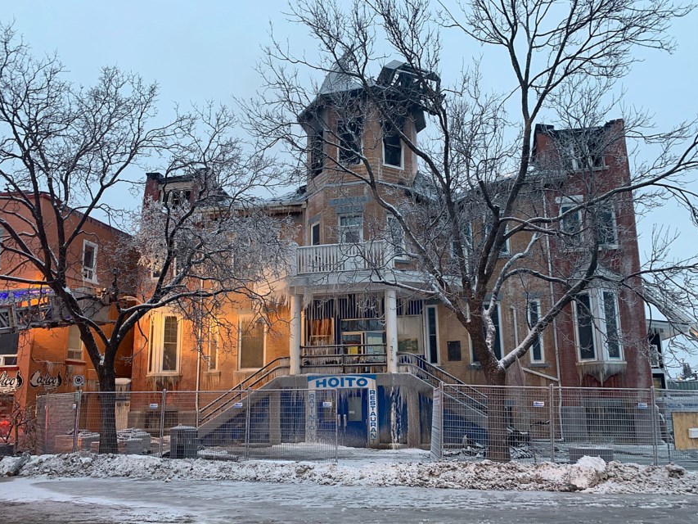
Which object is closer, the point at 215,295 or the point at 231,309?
the point at 215,295

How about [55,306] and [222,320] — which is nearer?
[55,306]

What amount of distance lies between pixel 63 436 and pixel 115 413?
1.30 meters

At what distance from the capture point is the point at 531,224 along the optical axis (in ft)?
46.0

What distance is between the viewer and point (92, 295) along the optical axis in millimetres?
16789

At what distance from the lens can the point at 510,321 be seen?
21.9 metres

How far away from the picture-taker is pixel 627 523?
8.33 m

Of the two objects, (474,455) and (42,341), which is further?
(42,341)

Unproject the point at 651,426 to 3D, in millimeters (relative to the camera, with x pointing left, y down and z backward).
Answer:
(-5884, 3188, -11949)

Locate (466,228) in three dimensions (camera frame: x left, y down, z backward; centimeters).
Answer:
(-334, -95, -1753)

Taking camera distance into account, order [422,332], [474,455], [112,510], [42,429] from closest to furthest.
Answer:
[112,510]
[474,455]
[42,429]
[422,332]

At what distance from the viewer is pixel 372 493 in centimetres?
1092

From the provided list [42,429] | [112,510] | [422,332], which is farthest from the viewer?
[422,332]

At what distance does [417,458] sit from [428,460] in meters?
0.95

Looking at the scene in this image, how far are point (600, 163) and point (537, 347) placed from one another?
660 cm

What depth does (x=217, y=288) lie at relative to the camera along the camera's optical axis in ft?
63.0

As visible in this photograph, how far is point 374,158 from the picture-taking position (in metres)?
22.2

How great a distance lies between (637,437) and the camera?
1184 centimetres

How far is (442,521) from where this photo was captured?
333 inches

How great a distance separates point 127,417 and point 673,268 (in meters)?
13.8

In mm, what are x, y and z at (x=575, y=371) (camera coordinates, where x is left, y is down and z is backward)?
(-7587, 3656, -20572)

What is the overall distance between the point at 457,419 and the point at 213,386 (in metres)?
12.5

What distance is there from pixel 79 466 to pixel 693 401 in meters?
13.2
